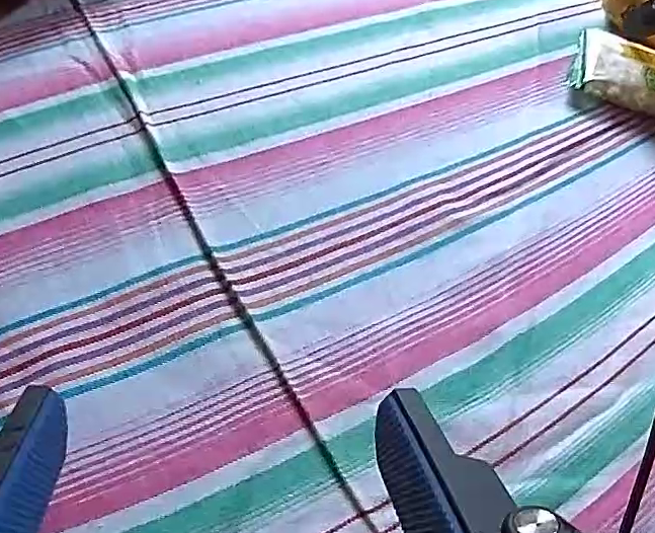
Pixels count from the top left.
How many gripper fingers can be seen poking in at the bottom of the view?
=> Two gripper fingers are visible.
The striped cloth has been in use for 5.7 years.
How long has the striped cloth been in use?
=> 5.7 years
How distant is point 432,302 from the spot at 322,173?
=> ~70 millimetres
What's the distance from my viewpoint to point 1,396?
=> ~175 millimetres
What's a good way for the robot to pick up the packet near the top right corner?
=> Grip it gently so the wrapper doesn't tear.
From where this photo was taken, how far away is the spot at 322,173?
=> ~248 millimetres
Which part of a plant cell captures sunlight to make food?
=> The chloroplast
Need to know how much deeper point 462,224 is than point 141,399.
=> ~61 millimetres
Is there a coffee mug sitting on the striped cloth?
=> No, there is no coffee mug in view.
